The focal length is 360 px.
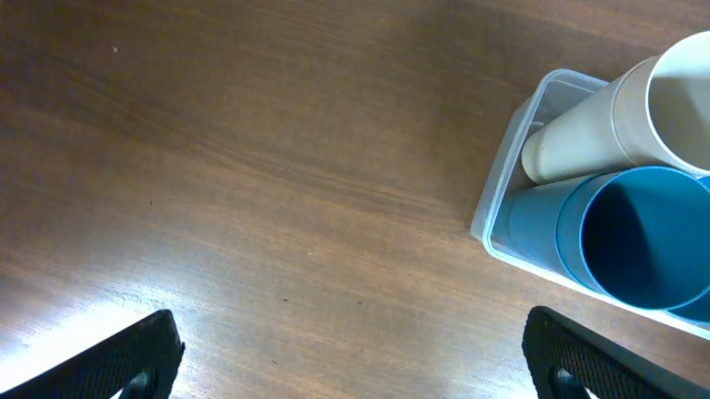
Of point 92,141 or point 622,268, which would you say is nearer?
point 622,268

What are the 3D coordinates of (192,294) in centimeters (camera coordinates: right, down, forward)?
(-20.4, 11.8, 44.9)

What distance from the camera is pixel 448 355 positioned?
42.9cm

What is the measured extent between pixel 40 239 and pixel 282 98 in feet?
1.197

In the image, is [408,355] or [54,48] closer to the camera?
[408,355]

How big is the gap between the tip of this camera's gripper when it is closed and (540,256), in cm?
24.8

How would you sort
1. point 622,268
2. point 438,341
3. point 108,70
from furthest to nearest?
point 108,70 → point 438,341 → point 622,268

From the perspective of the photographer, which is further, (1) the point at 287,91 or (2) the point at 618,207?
(1) the point at 287,91

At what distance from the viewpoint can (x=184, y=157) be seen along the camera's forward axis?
1.480ft

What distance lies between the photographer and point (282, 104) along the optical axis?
0.444 m

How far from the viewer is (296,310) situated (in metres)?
0.440

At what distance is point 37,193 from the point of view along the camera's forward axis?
0.463 metres

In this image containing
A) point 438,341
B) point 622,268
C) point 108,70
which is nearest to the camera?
point 622,268

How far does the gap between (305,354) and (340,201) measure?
192 millimetres

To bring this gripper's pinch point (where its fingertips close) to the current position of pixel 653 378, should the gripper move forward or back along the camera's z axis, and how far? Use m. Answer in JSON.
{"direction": "back", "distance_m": 0.036}

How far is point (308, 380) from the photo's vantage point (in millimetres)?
439

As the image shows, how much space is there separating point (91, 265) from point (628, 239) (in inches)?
23.15

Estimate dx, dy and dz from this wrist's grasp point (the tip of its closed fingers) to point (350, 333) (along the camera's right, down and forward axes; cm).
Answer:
(-0.6, 12.7, 34.1)

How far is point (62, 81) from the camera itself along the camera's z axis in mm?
462

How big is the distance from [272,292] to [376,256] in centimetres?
13.6

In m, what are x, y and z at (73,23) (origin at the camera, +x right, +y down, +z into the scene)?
(-0.366, -0.229, 0.462)

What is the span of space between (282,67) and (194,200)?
0.652 ft

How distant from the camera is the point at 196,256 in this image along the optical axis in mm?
449

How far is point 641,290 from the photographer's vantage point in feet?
0.804

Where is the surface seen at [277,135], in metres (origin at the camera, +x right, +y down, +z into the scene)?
(-0.096, -0.080, 0.444)

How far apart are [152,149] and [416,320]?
1.287ft

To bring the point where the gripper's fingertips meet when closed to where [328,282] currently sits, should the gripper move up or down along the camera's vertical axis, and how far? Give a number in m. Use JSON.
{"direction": "down", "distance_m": 0.066}
